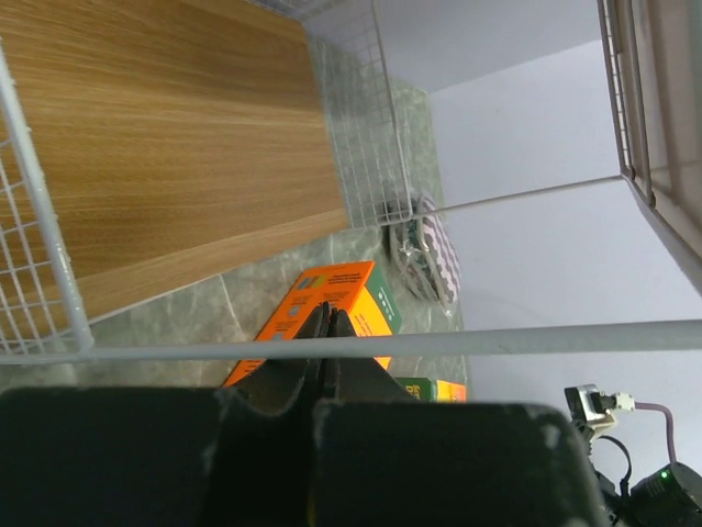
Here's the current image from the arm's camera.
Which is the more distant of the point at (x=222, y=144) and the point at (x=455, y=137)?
point at (x=455, y=137)

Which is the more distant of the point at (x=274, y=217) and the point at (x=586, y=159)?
point at (x=586, y=159)

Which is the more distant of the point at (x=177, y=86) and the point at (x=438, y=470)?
point at (x=177, y=86)

